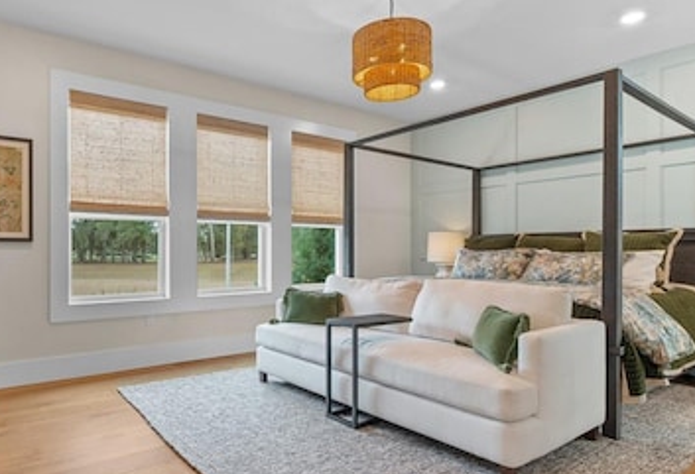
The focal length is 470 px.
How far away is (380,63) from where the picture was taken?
282 centimetres

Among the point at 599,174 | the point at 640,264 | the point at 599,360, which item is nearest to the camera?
the point at 599,360

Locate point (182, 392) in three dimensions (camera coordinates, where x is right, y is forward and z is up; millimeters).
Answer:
(-1193, 3122, -1106)

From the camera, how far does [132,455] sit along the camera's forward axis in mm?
2167

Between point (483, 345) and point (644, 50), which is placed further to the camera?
point (644, 50)

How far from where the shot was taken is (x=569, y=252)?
14.6 ft

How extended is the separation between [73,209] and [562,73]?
4604 mm

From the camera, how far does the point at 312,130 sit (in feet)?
17.0

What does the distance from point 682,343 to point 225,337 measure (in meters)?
3.41

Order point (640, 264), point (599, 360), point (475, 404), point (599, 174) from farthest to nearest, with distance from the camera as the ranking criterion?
point (599, 174) > point (640, 264) > point (599, 360) > point (475, 404)

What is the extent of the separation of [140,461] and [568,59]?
15.3ft

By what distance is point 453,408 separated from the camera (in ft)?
7.59

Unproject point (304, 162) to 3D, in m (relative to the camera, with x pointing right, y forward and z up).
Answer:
(-0.53, 5.14, 0.81)

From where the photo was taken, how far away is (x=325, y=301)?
11.5 ft

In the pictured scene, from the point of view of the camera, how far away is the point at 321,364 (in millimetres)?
2997

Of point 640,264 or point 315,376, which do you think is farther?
point 640,264

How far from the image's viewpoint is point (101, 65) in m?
3.60

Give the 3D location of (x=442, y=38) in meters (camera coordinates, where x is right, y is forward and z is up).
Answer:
(0.68, 3.97, 1.56)

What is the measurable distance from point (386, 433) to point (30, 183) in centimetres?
302

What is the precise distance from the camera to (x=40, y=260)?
10.5ft

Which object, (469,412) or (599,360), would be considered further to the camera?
(599,360)

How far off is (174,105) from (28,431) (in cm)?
283

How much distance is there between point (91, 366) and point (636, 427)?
12.2 ft
